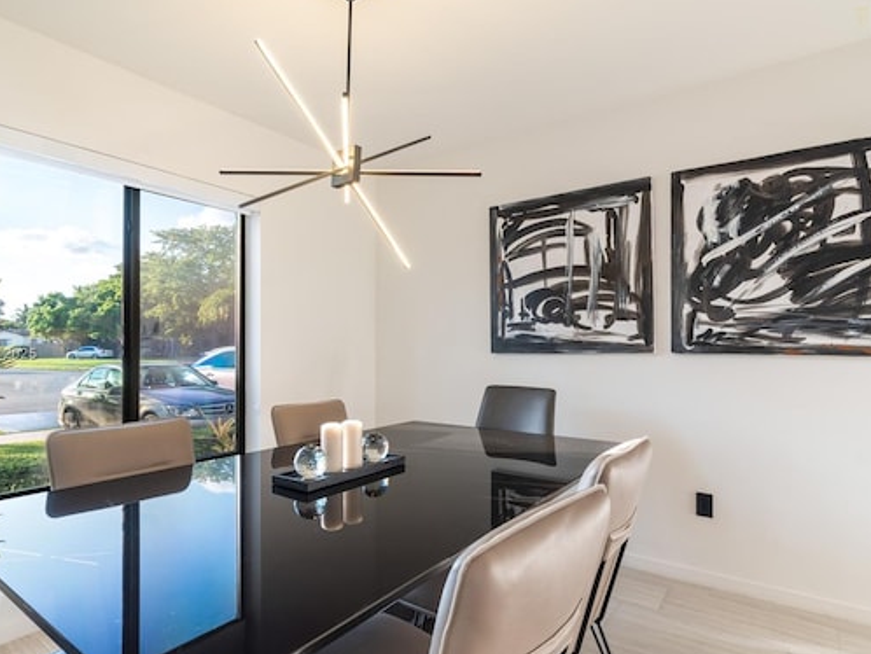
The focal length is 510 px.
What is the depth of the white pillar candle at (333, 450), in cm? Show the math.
Edges: (331, 421), (332, 473)
Physical span ≈ 16.3 cm
Apparent span = √((332 − 331)² + (473 − 421)²) = 52 px
Distance from the camera = focal length × physical span / apparent span = 510 × 16.3 / 52 = 159.9 cm
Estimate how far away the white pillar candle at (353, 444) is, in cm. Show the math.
Edges: (352, 419), (353, 468)
Physical span ≈ 16.0 cm
Apparent span = √((353 − 352)² + (468 − 419)²) = 49 px
Distance from the camera = focal length × physical span / apparent span = 510 × 16.0 / 49 = 166.5 cm
